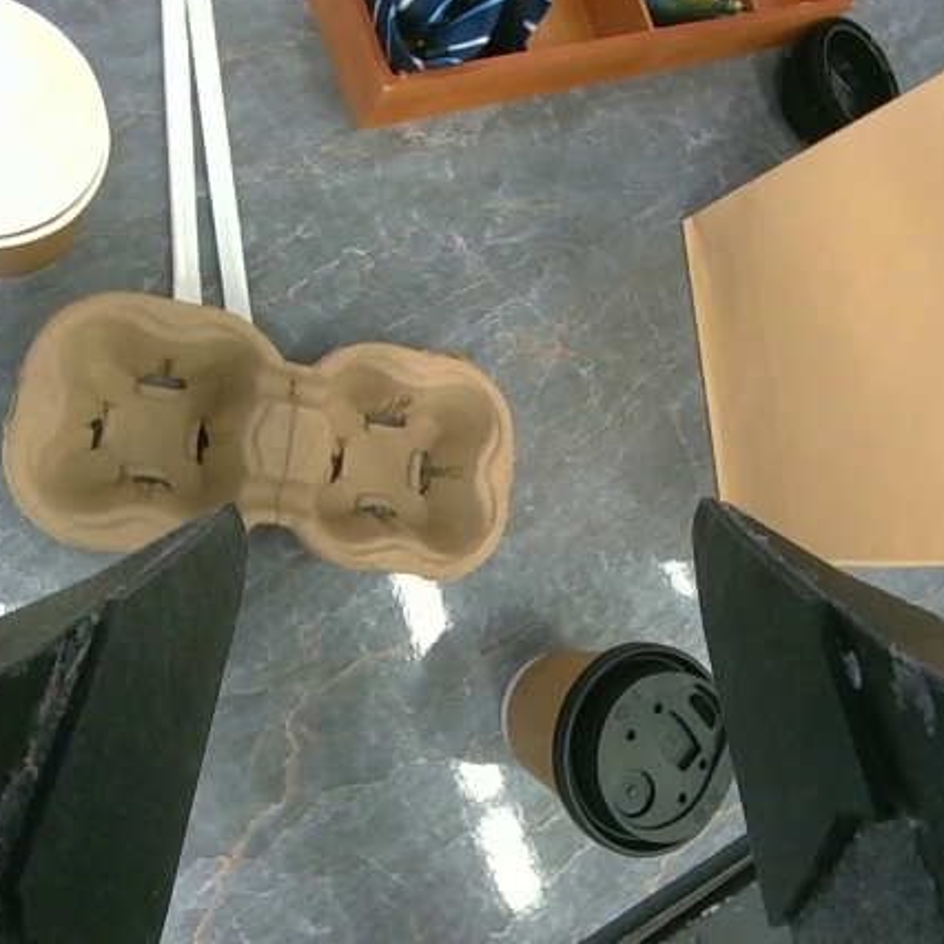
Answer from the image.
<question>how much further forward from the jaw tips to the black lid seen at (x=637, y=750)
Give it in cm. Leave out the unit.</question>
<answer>4.2</answer>
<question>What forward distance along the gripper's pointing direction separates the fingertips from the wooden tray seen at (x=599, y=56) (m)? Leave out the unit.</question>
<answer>0.380</answer>
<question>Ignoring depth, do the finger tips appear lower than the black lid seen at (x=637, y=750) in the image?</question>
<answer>no</answer>
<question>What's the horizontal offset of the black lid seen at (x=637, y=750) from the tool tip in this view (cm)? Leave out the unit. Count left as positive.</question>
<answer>-6.9</answer>
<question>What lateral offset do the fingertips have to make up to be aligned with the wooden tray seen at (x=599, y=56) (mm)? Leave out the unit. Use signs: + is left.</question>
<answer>-71</answer>
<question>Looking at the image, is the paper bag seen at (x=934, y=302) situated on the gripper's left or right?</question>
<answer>right</answer>
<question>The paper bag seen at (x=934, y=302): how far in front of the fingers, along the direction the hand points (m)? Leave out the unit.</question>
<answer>0.199</answer>
